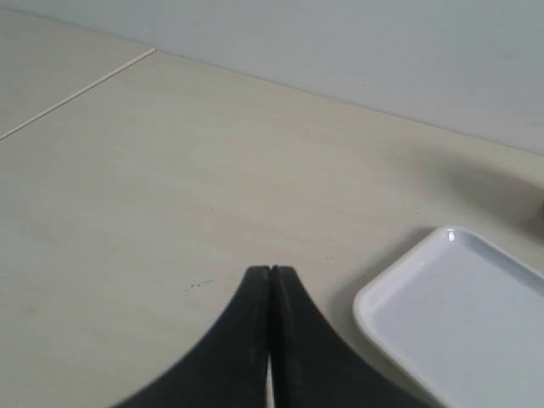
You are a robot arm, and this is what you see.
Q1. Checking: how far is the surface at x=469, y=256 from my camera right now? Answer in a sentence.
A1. The depth of the surface at x=469, y=256 is 41.1 cm.

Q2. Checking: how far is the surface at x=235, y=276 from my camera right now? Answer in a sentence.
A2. The depth of the surface at x=235, y=276 is 34.4 cm.

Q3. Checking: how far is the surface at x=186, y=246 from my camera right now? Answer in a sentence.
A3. The depth of the surface at x=186, y=246 is 36.1 cm.

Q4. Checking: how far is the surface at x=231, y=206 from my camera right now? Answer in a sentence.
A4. The depth of the surface at x=231, y=206 is 41.4 cm.

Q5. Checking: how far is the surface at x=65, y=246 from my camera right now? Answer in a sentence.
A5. The depth of the surface at x=65, y=246 is 34.1 cm.

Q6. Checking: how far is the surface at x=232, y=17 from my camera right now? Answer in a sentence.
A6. The depth of the surface at x=232, y=17 is 64.6 cm.

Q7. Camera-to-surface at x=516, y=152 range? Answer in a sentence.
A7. Seen from the camera, the surface at x=516, y=152 lies at a depth of 62.1 cm.

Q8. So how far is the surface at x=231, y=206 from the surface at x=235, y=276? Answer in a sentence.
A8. The surface at x=231, y=206 and the surface at x=235, y=276 are 8.8 cm apart.

